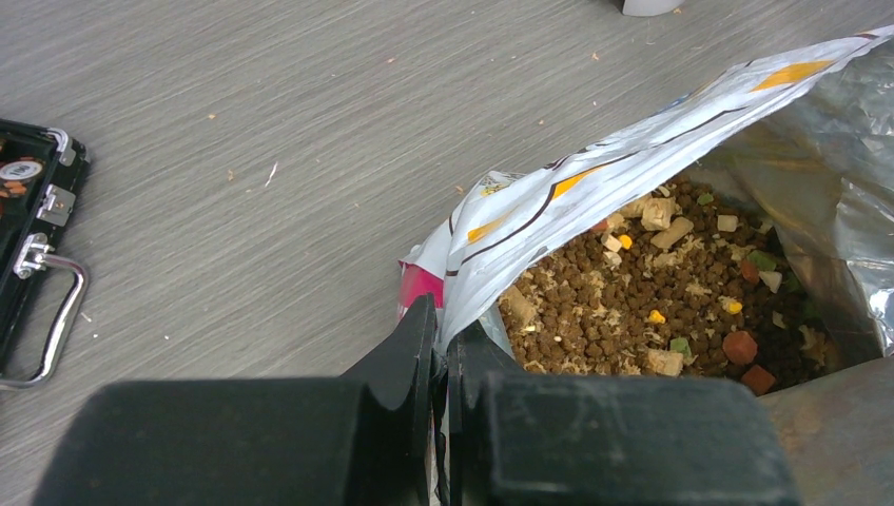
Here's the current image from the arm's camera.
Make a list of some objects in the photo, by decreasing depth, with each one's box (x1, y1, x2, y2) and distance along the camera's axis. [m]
- black case: [0, 120, 90, 390]; 0.354 m
- beige dried food chunk: [650, 217, 694, 250]; 0.302 m
- beige dried food chunk: [641, 198, 676, 231]; 0.300 m

